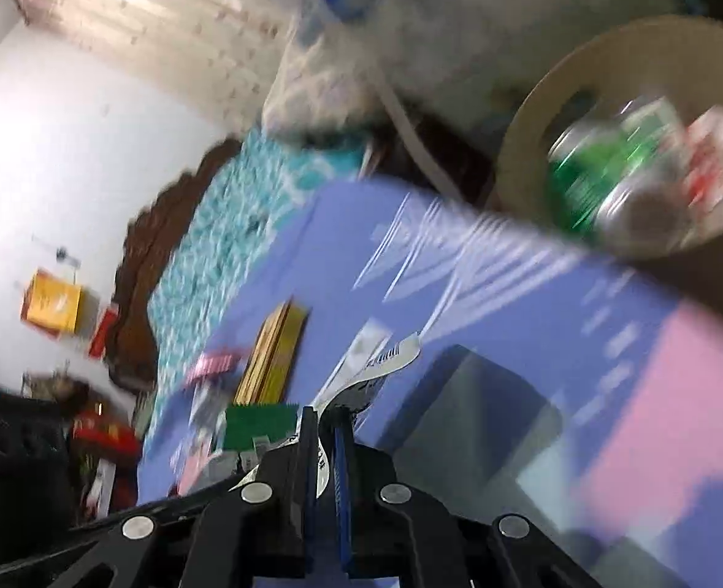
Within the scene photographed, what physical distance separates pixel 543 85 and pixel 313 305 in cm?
30.4

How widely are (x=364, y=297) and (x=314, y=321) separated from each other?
82 mm

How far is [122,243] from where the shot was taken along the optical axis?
2057 mm

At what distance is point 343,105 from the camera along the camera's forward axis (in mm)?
555

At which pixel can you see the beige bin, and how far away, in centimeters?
[528,121], 26.2 centimeters

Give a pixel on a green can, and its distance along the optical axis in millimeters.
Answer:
(594, 176), 213 millimeters

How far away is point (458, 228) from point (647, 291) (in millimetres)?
133

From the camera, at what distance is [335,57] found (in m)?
0.535

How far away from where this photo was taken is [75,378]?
6.156ft

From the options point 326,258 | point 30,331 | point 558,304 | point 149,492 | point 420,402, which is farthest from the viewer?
point 30,331

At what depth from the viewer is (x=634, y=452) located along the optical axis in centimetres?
8.8

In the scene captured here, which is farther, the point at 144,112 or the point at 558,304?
the point at 144,112

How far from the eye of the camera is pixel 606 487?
0.090 metres

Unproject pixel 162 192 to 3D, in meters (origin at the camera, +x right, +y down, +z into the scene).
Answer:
(-1.248, -0.681, 2.127)

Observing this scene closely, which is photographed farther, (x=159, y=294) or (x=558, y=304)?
(x=159, y=294)

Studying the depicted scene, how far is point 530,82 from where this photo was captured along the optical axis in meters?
0.349

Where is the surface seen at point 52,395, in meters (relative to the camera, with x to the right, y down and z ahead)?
(-1.800, 0.554, 1.608)

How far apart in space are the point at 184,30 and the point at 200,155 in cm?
97.8

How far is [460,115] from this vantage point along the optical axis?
479 mm

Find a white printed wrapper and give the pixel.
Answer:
(374, 361)
